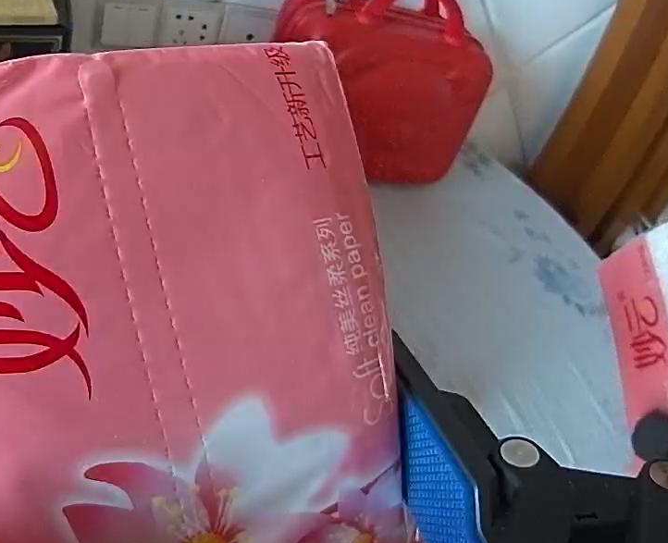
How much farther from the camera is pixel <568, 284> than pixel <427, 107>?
132 millimetres
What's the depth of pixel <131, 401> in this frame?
81 millimetres
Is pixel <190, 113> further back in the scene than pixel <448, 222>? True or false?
false
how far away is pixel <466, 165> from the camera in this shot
982 millimetres
